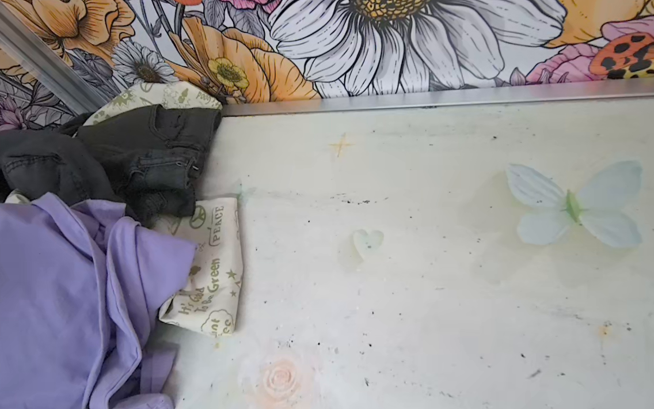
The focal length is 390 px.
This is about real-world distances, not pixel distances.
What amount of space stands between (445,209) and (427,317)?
4.14 inches

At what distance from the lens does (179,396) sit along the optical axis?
0.399 metres

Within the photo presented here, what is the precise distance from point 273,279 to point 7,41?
611 millimetres

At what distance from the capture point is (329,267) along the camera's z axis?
41.4 cm

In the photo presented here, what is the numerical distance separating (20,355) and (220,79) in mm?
428

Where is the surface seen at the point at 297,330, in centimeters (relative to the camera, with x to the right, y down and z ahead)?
(-3.2, 12.3, 39.1)

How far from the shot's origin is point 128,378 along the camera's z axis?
0.388m

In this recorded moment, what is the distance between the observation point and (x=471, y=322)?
1.116ft

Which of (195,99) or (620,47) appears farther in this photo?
(195,99)

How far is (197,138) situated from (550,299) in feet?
1.574

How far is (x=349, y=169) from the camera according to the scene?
1.538ft

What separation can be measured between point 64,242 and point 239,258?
0.175m

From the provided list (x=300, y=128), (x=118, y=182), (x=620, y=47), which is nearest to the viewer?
(x=620, y=47)

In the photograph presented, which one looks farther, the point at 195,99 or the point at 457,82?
the point at 195,99

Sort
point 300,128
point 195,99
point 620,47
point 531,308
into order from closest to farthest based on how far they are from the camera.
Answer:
point 531,308, point 620,47, point 300,128, point 195,99

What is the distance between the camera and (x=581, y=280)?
0.329 meters

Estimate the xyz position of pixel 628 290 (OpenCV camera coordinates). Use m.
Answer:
(0.234, 0.064, 0.315)

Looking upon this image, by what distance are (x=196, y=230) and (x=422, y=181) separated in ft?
0.930

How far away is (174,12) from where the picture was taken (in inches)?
20.42

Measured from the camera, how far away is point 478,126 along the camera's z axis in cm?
43.7

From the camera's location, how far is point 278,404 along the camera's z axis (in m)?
0.360

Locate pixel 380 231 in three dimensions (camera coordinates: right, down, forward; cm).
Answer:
(5.5, 2.9, 41.4)

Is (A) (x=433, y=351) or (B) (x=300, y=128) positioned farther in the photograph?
(B) (x=300, y=128)
